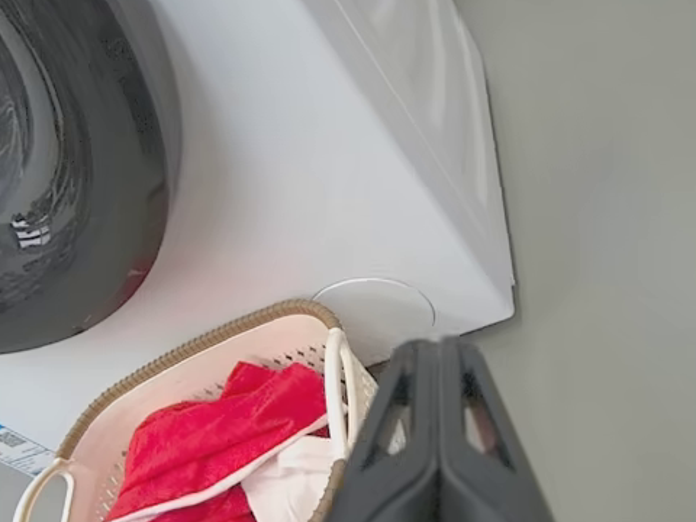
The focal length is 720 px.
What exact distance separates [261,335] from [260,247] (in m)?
0.090

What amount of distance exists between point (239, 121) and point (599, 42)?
0.502 metres

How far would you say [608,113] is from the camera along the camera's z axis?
0.705 metres

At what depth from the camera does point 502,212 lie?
0.673 meters

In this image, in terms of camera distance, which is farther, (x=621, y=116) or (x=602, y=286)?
(x=621, y=116)

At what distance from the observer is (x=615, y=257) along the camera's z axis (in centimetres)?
58.5

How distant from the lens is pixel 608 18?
2.639ft

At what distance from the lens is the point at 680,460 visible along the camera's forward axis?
1.482ft

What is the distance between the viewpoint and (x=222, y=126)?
46.7cm

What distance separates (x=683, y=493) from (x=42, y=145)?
459 millimetres

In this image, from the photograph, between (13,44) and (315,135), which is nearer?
(13,44)

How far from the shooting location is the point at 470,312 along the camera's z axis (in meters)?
0.595

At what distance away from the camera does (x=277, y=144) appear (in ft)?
1.560

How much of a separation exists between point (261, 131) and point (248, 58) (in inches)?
2.10

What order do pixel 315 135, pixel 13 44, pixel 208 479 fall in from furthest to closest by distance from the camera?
pixel 208 479 → pixel 315 135 → pixel 13 44

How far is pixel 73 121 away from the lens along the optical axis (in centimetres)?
42.7

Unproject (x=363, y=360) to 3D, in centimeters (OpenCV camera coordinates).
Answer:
(1.5, 9.0, 65.0)

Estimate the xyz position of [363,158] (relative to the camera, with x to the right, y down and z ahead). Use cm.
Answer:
(1.1, -6.9, 48.1)

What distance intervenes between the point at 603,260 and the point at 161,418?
1.286 ft

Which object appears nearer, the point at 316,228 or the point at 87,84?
the point at 87,84

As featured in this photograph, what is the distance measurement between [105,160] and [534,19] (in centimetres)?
63.5

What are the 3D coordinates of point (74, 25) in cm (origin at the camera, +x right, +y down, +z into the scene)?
(-14.1, -12.2, 37.7)

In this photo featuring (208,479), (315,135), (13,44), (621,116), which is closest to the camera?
(13,44)
